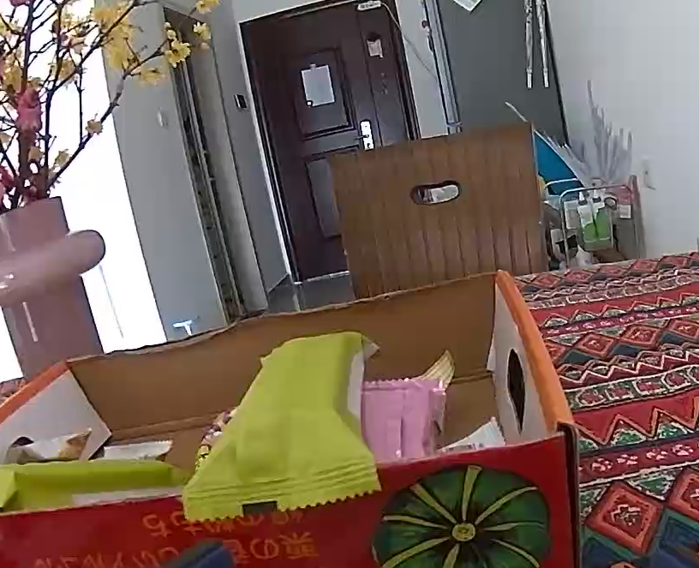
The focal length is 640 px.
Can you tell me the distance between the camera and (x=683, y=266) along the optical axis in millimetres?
585

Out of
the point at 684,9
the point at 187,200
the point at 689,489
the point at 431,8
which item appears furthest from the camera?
the point at 187,200

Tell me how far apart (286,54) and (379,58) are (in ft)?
2.319

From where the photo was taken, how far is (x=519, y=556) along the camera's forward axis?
187mm

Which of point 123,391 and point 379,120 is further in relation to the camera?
point 379,120

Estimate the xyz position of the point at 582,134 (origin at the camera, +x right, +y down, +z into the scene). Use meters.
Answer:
(0.969, -0.670, 2.569)

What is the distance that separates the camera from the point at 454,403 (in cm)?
37.8

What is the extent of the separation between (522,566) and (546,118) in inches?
118.22

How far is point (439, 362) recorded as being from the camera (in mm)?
370

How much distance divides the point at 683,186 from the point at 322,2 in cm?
364.4

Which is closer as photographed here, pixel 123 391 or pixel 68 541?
pixel 68 541

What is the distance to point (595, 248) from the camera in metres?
1.828

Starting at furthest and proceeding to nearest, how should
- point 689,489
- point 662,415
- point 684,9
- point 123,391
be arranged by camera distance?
point 684,9
point 123,391
point 662,415
point 689,489

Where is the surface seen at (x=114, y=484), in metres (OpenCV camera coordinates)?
(-0.116, 0.091, 0.283)

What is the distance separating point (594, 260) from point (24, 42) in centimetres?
174.6

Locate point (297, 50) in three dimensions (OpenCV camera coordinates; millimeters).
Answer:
(-437, -1806, 4678)

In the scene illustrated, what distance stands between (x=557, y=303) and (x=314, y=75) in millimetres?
4521

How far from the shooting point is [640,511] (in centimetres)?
23.0

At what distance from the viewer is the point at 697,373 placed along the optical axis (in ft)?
1.109

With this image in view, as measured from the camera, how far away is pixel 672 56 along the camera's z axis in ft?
4.505

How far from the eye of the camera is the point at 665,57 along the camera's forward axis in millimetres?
1430

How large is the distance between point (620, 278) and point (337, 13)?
4.515m

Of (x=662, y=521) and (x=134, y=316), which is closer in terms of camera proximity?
(x=662, y=521)
